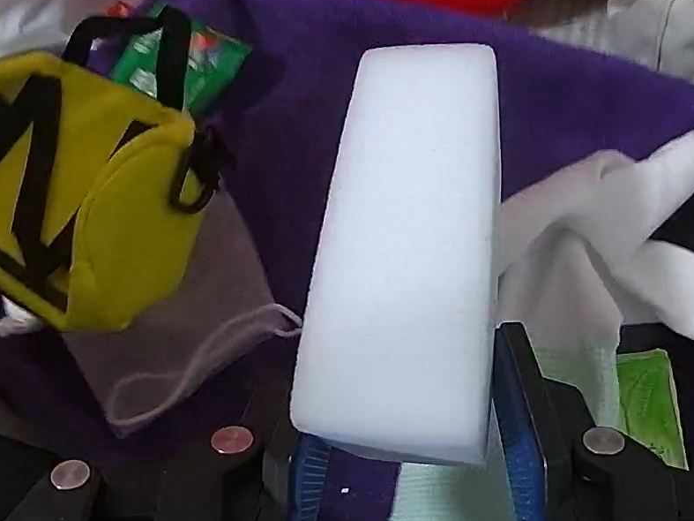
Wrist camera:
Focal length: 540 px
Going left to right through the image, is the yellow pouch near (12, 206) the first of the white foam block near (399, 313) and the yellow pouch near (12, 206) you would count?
Yes.
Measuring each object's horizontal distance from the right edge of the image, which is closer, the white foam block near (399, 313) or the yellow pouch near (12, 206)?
The white foam block.
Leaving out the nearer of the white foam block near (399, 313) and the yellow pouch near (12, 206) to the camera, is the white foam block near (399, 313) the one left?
No.
